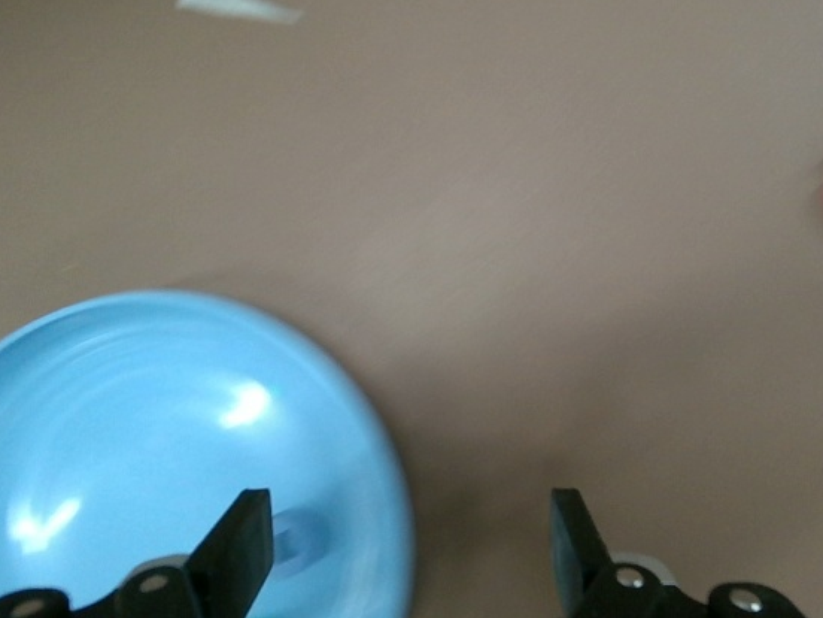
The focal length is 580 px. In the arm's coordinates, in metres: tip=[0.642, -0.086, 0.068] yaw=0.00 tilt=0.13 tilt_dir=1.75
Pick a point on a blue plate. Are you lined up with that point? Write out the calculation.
Blue plate: pixel (123, 417)
Spot straight below the gripper: (427, 446)
Offset right in the image ≈ -0.126 m
Offset up in the image ≈ 0.015 m
Image right, in the arm's axes = (cos(yaw), sin(yaw)) = (cos(0.00), sin(0.00)) = (1.000, 0.000)
Image up, in the arm's axes = (-sin(yaw), cos(yaw)) = (0.000, 1.000)
Move = offset right × image right + offset up × image up = -0.126 × (1.000, 0.000) + 0.015 × (0.000, 1.000) = (-0.126, 0.015) m
Target = tip + move = (0.642, -0.086) + (-0.126, 0.015) = (0.516, -0.071) m
Length of the move = √((-0.126)² + 0.015²) = 0.127 m
Lined up (within 0.02 m)? 0.127 ≥ 0.02, so no
